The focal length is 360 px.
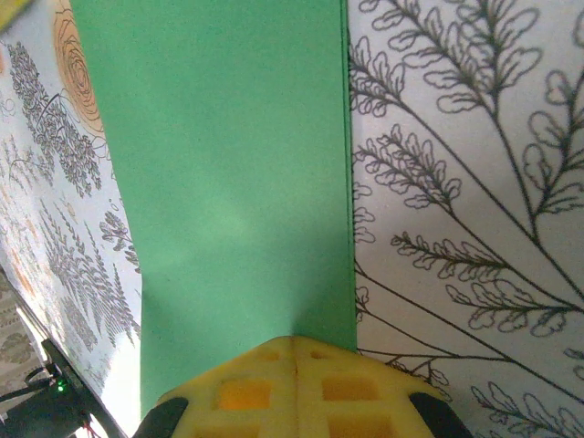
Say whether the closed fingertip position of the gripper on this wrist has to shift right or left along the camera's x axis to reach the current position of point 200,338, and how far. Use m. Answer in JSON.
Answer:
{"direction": "left", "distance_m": 0.034}

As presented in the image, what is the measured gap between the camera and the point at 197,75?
7.9 cm

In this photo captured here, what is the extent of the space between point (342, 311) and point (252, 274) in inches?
1.05

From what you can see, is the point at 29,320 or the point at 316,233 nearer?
the point at 316,233

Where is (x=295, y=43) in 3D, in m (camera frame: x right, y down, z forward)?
(0.000, -0.030, 0.060)

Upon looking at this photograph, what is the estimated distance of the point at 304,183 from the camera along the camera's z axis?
0.069 m

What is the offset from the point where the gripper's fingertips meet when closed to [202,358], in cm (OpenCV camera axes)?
(-3.4, 1.5, 3.4)

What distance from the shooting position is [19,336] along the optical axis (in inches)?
25.31

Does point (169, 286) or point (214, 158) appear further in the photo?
point (169, 286)

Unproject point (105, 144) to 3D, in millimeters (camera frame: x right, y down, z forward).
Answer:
(-68, -27, 127)

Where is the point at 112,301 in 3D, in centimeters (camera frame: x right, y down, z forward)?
(-10.1, 4.6, 19.6)

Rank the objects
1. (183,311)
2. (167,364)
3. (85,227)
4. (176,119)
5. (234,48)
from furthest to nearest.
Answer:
(85,227)
(167,364)
(183,311)
(176,119)
(234,48)

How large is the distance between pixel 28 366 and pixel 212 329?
2.517 ft

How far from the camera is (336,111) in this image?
0.195ft

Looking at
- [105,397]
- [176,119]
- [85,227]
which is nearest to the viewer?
[176,119]

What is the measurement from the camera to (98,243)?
0.176 m

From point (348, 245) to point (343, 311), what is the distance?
0.053ft

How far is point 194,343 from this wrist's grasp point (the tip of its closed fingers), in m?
0.052

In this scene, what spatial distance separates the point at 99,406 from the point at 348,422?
42.0cm

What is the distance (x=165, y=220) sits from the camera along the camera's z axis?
0.114 meters

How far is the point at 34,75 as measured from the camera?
5.92 inches

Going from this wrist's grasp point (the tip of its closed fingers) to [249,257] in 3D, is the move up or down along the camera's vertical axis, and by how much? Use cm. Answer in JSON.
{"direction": "up", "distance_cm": 2.6}

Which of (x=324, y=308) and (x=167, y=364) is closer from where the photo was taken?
(x=324, y=308)

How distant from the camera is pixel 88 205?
0.536 feet

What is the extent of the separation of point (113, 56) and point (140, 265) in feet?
0.249

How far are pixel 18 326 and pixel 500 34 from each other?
823 millimetres

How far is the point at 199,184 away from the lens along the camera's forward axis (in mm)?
94
